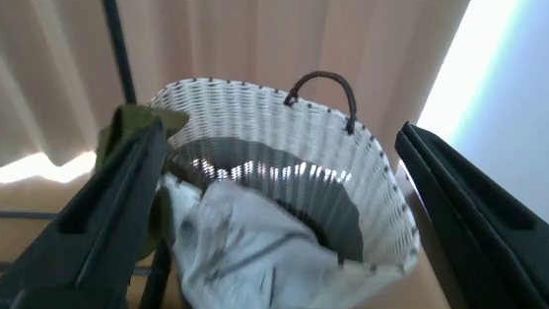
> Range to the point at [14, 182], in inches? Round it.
Seen from the camera, the point at [14, 182] lies at a depth of 35 inches.
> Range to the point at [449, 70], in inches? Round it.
Seen from the camera, the point at [449, 70] lies at a depth of 32 inches.
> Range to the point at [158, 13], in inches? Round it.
Seen from the camera, the point at [158, 13] lies at a depth of 30 inches.
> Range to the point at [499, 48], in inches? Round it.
Seen from the camera, the point at [499, 48] lies at a depth of 27 inches.
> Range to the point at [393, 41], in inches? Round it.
Seen from the camera, the point at [393, 41] lies at a depth of 32 inches.
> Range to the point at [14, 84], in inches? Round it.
Seen from the camera, the point at [14, 84] lies at a depth of 31 inches.
